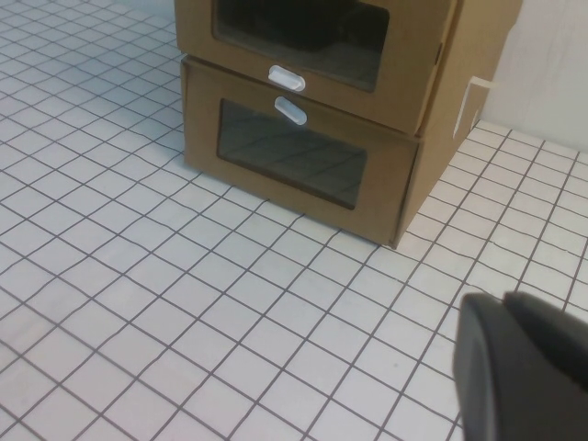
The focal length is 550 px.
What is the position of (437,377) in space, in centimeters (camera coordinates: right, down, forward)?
(13.3, 13.3, 49.3)

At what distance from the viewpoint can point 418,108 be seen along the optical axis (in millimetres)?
492

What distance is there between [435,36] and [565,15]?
385 mm

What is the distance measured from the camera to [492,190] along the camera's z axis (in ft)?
2.323

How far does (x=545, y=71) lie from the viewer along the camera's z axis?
2.541ft

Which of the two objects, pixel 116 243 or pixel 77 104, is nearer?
pixel 116 243

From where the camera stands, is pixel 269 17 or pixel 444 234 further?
pixel 444 234

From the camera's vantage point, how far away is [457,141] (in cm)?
72.9

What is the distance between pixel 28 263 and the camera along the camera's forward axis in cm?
56.3

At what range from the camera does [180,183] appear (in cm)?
67.7

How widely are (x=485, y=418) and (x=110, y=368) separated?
0.430m

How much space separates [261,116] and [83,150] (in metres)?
0.262

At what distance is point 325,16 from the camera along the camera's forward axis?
0.493 m

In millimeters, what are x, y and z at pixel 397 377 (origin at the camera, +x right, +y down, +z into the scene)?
(97, 132, 489)

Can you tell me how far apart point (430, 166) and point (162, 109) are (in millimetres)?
404

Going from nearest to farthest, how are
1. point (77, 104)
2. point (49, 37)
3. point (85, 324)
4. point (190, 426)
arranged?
point (190, 426)
point (85, 324)
point (77, 104)
point (49, 37)

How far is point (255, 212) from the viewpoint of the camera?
2.115 ft

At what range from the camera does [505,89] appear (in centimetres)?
81.6

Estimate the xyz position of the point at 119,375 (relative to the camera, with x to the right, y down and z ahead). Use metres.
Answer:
(-0.141, 0.126, 0.473)

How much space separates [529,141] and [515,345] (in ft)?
2.604

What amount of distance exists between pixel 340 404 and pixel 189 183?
33.5 cm

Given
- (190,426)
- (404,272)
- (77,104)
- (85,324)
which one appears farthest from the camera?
(77,104)

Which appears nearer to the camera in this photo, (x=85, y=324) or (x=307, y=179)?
(x=85, y=324)
